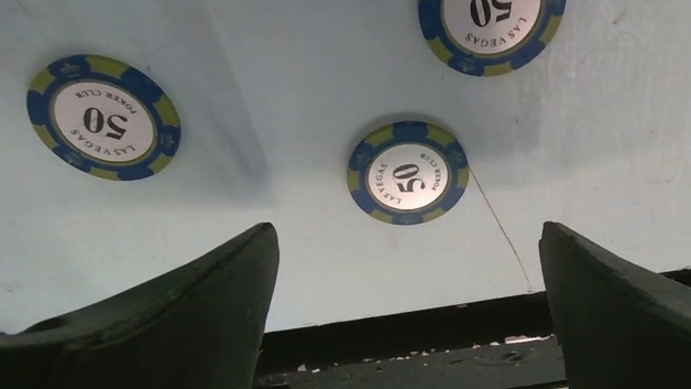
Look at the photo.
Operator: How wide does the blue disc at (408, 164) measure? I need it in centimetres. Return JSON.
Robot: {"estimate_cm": 4.0}
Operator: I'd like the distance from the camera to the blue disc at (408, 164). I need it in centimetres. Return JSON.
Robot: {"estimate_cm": 15.3}
